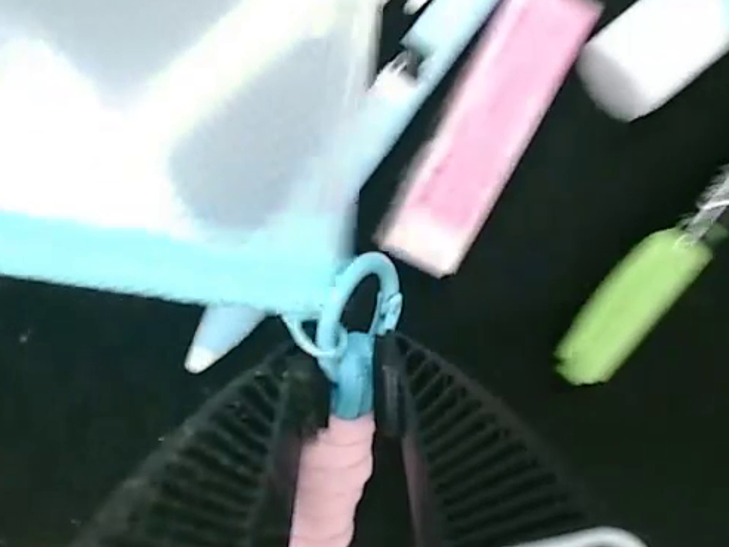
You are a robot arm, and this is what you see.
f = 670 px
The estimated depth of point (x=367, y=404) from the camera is 0.135 m.
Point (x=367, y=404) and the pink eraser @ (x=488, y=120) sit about 0.064 m from each other.
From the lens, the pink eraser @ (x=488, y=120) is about 0.140 m away.
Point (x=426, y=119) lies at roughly 0.153 m from the camera.
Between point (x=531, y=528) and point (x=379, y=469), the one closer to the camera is point (x=531, y=528).
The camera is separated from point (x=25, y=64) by 0.139 m.
